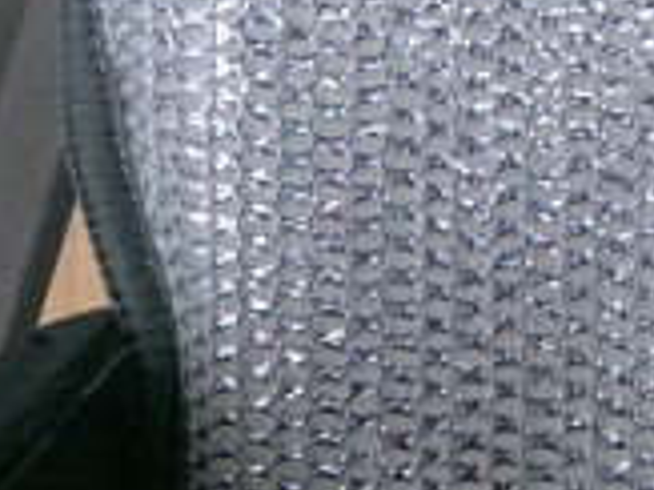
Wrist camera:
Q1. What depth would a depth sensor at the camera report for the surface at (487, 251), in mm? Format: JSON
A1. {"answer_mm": 78}

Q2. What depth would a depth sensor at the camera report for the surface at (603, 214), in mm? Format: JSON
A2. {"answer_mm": 78}

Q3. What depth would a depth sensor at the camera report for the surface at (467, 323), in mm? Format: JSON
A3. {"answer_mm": 79}

